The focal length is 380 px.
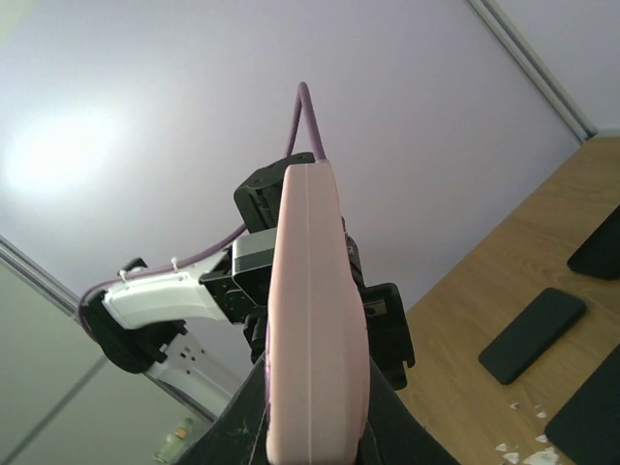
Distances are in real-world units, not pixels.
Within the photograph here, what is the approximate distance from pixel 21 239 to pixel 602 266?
102.4cm

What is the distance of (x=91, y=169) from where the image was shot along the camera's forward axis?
2.471 feet

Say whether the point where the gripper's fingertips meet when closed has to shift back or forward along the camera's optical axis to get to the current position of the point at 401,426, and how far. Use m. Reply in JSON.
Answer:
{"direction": "back", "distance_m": 0.035}

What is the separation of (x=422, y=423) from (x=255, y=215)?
16.88 inches

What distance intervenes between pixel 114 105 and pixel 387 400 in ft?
2.69

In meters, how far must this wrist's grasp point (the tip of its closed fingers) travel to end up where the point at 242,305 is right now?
0.25

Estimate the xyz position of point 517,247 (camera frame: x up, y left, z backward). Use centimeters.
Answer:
(-2.4, -36.4, -66.5)

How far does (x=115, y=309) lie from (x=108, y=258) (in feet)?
1.34

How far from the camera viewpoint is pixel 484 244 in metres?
0.75

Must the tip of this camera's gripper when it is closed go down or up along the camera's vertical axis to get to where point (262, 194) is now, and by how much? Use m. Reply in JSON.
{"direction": "up", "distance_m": 0.062}

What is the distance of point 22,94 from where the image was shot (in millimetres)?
717

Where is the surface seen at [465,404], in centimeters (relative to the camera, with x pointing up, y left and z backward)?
(-23.0, -20.8, -50.7)

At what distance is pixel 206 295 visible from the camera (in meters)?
0.36

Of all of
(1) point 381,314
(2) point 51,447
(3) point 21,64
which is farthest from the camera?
(2) point 51,447

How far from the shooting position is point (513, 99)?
77.2 centimetres

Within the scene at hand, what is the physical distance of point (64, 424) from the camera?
91.1cm

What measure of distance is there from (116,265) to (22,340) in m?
0.32

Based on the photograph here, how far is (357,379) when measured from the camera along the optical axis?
6.4cm

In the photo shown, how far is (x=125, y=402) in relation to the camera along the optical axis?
91.1cm

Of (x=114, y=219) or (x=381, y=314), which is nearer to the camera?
(x=381, y=314)

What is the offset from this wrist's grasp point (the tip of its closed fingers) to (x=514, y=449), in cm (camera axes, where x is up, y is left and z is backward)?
(-20.5, -22.4, -31.8)

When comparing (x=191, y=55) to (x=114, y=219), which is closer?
(x=191, y=55)

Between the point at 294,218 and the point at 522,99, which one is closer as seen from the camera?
the point at 294,218

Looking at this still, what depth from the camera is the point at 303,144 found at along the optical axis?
2.504ft

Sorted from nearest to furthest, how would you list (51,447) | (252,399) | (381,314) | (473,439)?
(252,399)
(381,314)
(473,439)
(51,447)

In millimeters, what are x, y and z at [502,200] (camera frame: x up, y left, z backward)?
(73, -411, -812)

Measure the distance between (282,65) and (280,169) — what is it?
525mm
